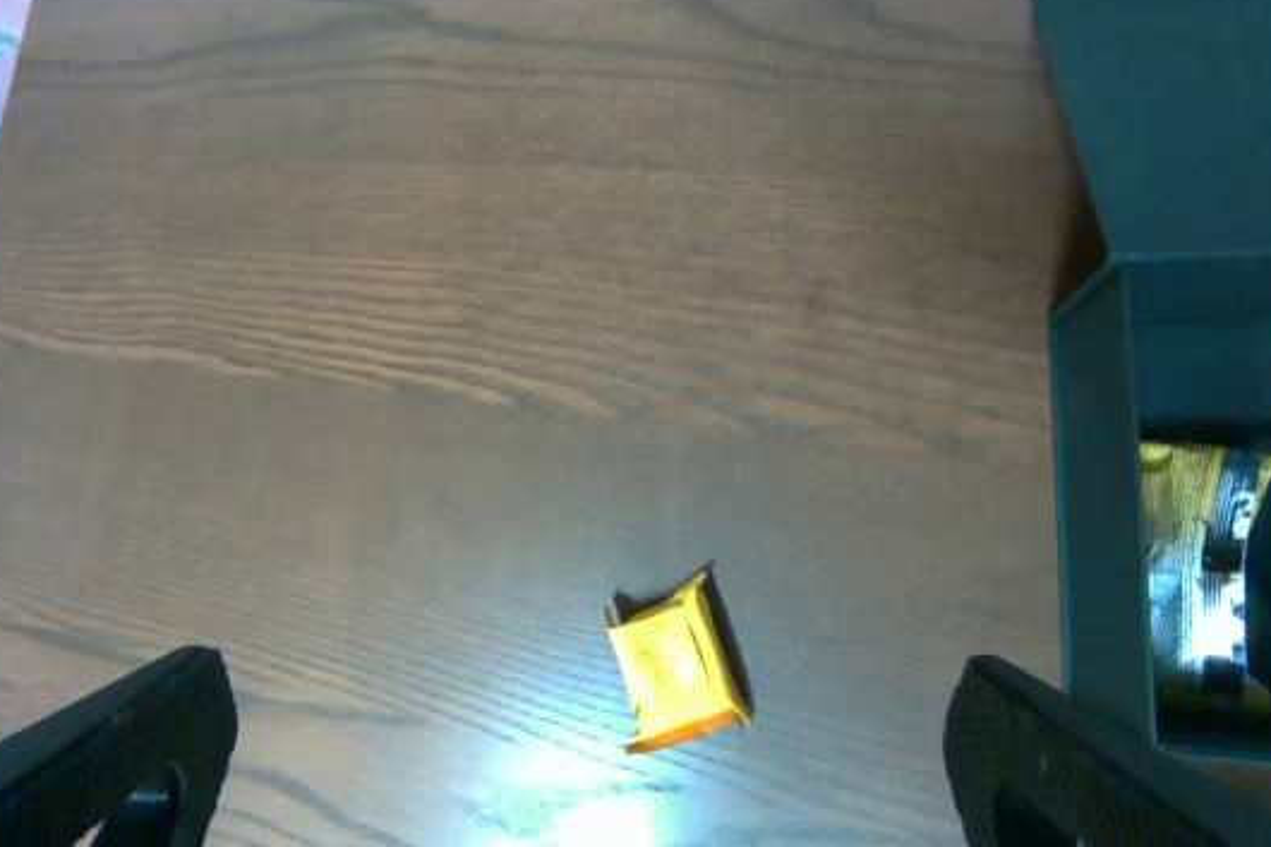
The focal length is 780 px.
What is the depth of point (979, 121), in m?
0.40
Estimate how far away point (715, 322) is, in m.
0.42
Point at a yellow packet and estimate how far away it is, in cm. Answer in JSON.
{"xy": [682, 689], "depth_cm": 37.0}
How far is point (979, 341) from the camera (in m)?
0.38
